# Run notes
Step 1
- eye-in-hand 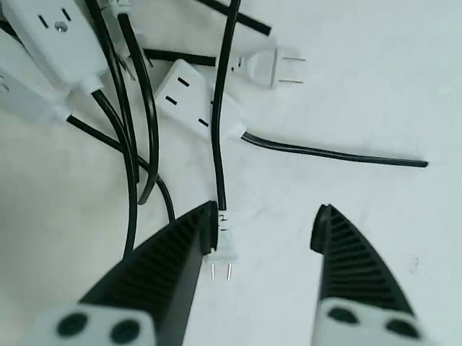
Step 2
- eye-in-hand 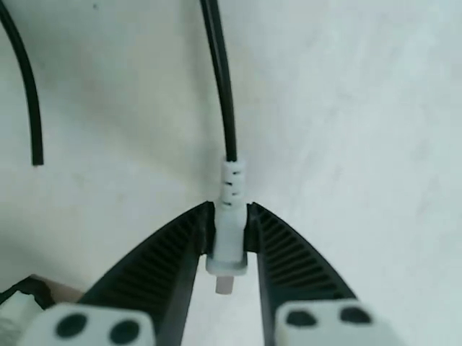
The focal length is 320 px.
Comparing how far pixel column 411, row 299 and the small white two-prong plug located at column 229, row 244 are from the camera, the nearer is the small white two-prong plug located at column 229, row 244.
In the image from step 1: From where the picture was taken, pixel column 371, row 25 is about 19.2 centimetres away.
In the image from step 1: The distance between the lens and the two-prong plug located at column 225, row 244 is 22.8 centimetres.
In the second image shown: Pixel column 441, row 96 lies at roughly 10.0 centimetres from the camera.
